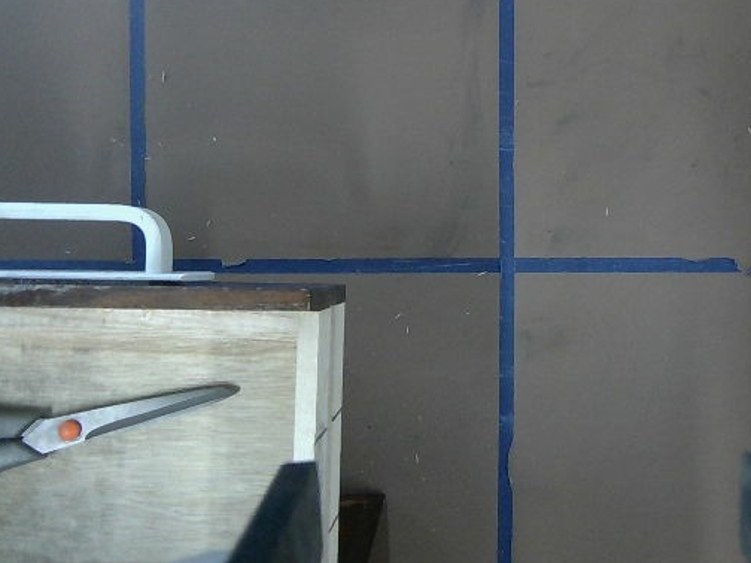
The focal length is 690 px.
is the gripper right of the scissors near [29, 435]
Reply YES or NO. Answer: YES
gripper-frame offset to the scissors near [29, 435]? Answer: 9.1 in left; 2.6 in down; 6.7 in forward
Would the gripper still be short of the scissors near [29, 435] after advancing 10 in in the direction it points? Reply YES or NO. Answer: NO
